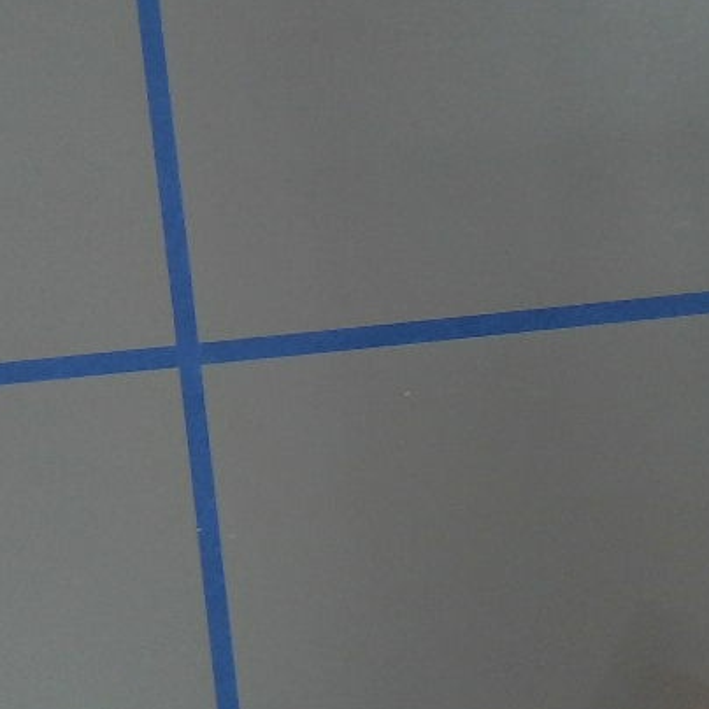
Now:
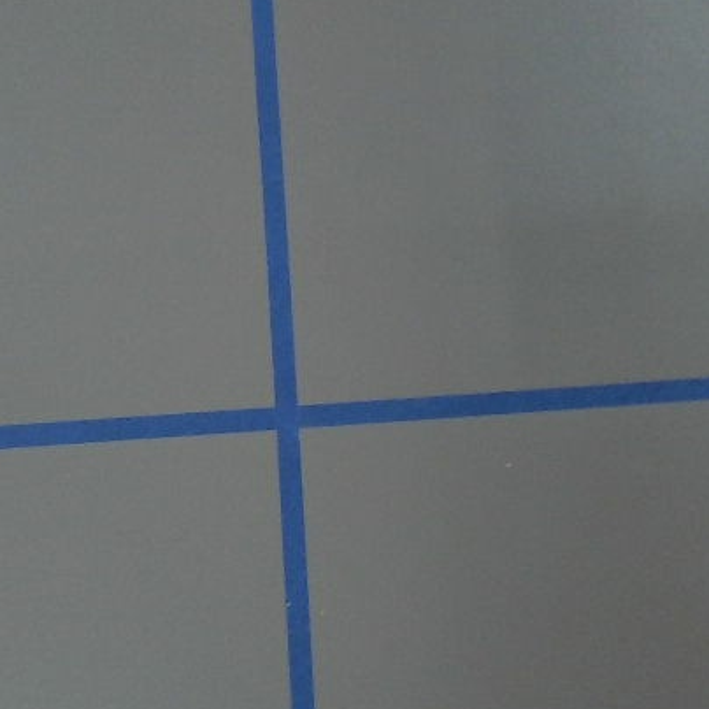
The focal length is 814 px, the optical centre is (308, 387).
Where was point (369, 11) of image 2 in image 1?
out of view
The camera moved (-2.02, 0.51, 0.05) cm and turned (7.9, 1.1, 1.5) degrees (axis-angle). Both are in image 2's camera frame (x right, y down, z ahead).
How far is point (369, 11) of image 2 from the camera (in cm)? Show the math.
In image 1: out of view, so can't triangulate
Depth ≈ 37.7 cm
